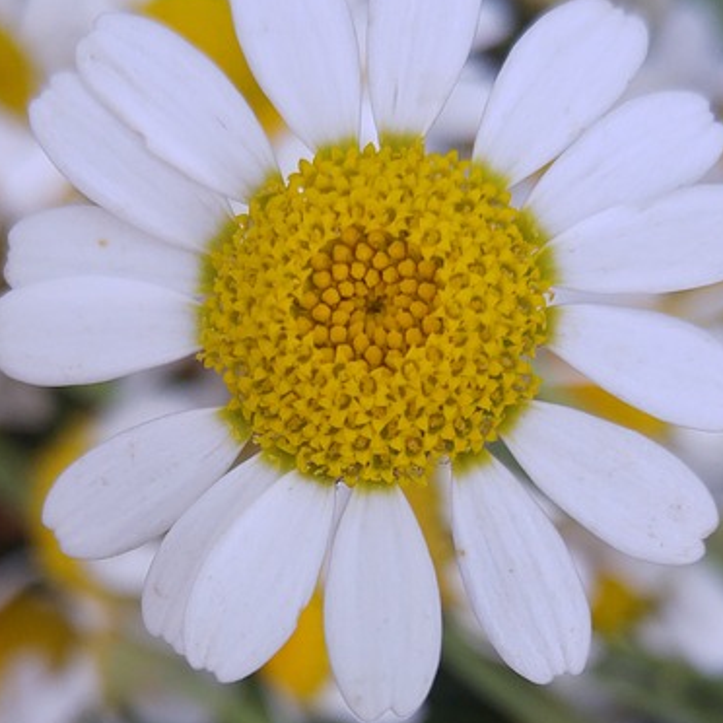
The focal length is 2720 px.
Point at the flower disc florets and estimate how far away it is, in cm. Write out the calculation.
Pixel: (376, 313)
Endpoints: (234, 409), (525, 210)
Size in the image = sqrt((525 - 234)^2 + (409 - 210)^2) = 353 px
Real size ≈ 1.3 cm
Distance = focal length * real size / size in the image = 2720 * 1.3 / 353 = 10.0 cm
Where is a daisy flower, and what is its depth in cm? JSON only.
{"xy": [374, 313], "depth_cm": 10.1}
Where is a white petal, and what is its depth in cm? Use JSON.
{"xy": [381, 607], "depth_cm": 10.1}
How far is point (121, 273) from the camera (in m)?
0.103
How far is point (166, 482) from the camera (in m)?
0.102
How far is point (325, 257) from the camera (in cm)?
10.3
